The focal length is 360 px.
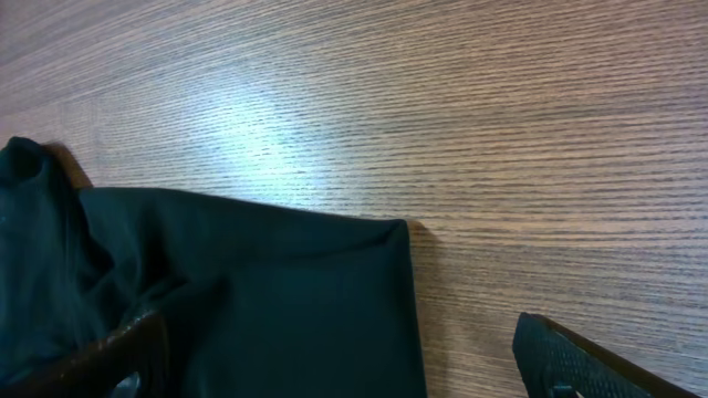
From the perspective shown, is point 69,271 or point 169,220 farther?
point 69,271

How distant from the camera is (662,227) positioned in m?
0.13

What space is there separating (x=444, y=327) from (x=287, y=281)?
7.9 centimetres

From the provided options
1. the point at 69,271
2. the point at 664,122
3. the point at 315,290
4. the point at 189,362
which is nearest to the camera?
the point at 664,122

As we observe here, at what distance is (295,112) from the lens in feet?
0.62

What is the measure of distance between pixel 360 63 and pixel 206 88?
9.7cm

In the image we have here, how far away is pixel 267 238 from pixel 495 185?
114 mm

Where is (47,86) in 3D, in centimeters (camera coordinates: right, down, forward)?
(-23.0, -8.4, 27.0)

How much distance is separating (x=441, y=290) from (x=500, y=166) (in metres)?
0.06

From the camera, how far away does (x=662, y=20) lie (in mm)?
129

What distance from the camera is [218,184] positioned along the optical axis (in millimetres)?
209

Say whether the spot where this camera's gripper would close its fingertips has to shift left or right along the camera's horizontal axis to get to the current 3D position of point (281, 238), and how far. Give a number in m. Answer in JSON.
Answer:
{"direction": "left", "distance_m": 0.035}

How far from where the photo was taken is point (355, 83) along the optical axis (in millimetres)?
175

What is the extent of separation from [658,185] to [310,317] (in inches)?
6.13

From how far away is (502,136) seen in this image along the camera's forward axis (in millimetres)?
151

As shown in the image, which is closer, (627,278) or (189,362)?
(627,278)

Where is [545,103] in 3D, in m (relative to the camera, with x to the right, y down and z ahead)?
(0.079, -0.038, 0.145)

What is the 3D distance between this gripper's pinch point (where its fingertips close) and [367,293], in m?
0.07

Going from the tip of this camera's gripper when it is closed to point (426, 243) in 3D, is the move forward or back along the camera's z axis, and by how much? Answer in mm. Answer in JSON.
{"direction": "forward", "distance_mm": 69}

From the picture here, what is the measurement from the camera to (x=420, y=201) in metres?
0.17

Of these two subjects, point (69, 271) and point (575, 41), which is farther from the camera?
point (69, 271)

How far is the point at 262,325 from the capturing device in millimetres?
189

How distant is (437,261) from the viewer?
0.534 ft

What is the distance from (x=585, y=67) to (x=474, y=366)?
0.13m

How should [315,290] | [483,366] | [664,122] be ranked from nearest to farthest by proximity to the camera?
[664,122]
[483,366]
[315,290]

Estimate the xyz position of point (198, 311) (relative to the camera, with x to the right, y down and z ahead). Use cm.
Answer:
(-8.5, 6.4, 20.1)

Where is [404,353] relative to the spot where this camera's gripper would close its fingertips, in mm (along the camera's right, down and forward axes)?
(25, 36, 68)
